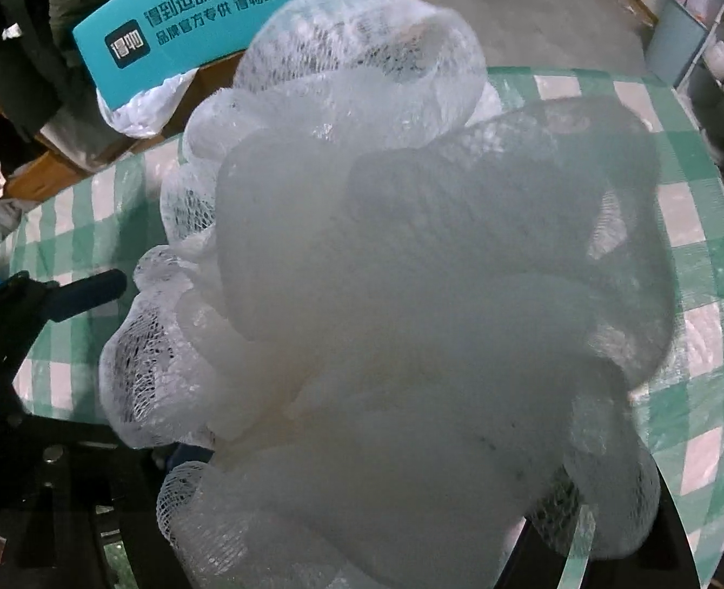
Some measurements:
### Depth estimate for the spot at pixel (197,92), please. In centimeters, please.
Around 31.0 cm

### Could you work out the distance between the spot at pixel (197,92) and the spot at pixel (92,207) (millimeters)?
Around 223 mm

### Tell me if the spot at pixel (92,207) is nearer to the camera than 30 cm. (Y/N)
Y

